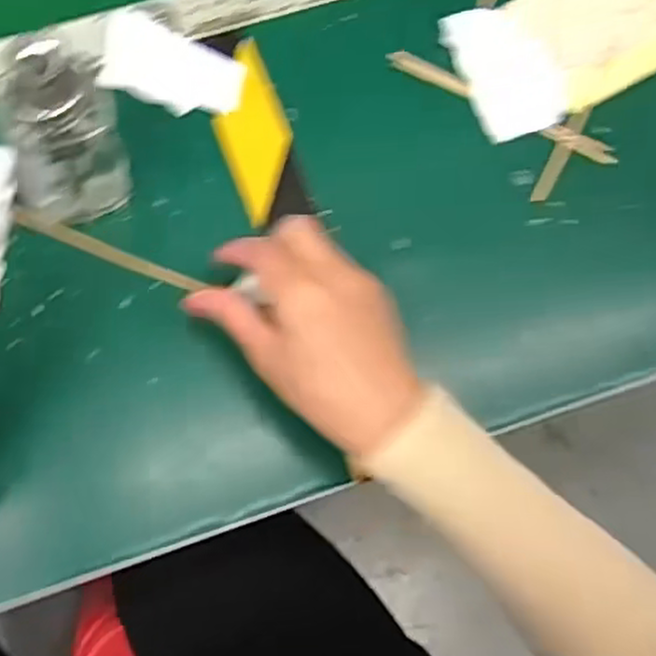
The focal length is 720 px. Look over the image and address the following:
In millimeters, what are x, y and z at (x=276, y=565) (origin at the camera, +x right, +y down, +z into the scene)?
(-47, 193, 598)

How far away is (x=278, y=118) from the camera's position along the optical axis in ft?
1.482

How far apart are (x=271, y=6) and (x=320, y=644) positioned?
1.529 ft

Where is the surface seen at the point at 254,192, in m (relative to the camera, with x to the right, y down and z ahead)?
(-0.048, -0.084, 0.438)

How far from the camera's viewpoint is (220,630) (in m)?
0.578

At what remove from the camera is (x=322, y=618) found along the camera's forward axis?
1.875ft

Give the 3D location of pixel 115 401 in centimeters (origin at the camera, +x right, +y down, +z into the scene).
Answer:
(-12.6, 4.3, 40.5)

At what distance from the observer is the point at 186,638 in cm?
57.9

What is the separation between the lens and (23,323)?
39.1cm

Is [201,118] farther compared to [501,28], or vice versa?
[501,28]

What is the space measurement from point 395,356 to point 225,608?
1.102 ft

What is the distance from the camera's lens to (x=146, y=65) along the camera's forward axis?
45.1 cm

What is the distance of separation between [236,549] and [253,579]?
2.8 cm

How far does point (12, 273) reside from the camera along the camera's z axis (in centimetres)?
39.9

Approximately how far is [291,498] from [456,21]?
0.335 meters

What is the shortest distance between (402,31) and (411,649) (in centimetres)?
45.6

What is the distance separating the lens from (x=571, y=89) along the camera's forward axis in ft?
1.614

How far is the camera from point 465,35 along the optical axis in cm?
49.5

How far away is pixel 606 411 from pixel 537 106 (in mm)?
1366
